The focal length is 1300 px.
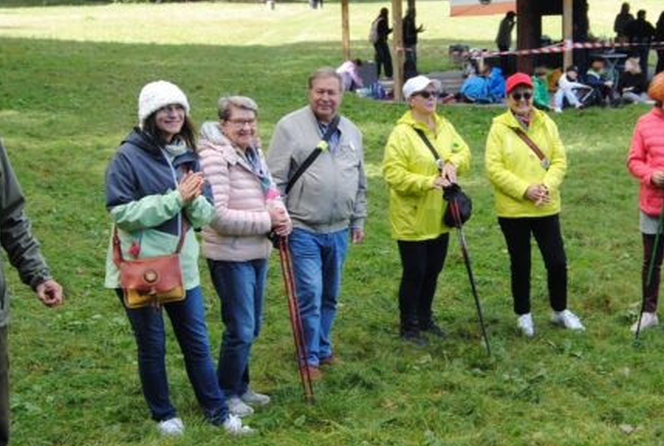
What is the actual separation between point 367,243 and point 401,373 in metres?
3.99

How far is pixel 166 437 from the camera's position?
6.45 metres

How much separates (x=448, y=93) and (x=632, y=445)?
17.8m

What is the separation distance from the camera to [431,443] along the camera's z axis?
6426 mm

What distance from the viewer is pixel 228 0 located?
67.7m

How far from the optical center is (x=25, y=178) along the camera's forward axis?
14019 millimetres

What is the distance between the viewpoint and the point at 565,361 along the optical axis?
26.0 feet

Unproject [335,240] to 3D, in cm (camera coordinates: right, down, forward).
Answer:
(2, 10, 760)

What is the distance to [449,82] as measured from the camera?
85.1 feet

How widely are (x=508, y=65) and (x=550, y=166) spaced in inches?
650

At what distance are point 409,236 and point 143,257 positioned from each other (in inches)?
94.6

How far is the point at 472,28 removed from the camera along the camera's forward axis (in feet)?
141

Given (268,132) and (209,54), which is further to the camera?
(209,54)

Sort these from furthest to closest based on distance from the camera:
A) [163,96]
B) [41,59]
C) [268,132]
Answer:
1. [41,59]
2. [268,132]
3. [163,96]

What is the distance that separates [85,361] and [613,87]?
1542cm

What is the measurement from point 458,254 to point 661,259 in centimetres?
274

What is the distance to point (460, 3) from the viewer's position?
22.7 meters

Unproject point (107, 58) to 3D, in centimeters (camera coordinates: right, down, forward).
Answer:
(-503, -370, 2959)

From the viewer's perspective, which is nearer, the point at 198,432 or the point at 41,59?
the point at 198,432

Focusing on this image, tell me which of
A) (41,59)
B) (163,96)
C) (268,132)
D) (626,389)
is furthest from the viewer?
(41,59)

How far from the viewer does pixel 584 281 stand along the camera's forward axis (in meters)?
10.0

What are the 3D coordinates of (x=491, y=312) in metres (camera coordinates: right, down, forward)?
(1.13, 0.63, 9.16)
